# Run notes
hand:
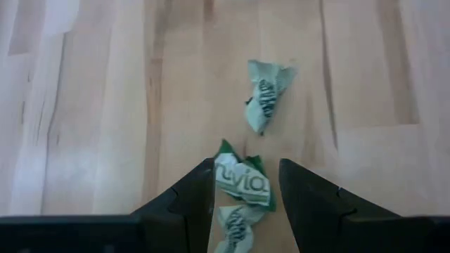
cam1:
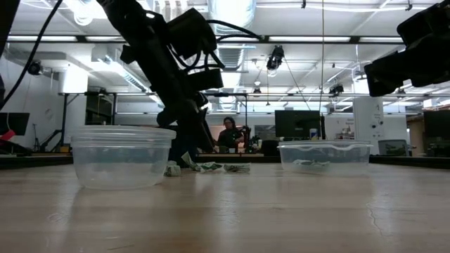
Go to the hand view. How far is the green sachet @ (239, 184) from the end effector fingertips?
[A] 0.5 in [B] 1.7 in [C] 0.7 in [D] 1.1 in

[B] 1.7 in

